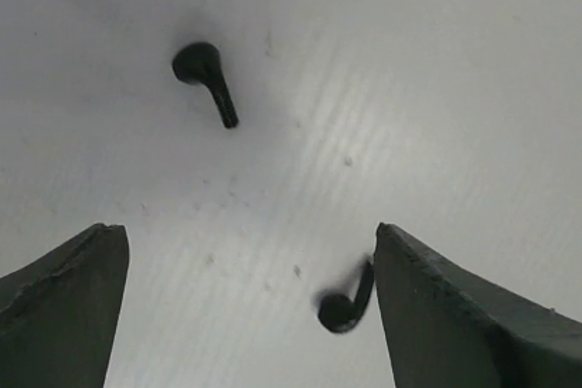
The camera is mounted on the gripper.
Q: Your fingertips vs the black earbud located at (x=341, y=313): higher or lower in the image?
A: higher
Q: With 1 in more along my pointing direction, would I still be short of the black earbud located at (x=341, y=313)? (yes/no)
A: no
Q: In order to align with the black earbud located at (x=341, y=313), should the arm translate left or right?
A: right
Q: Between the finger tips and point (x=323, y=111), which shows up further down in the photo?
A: the finger tips
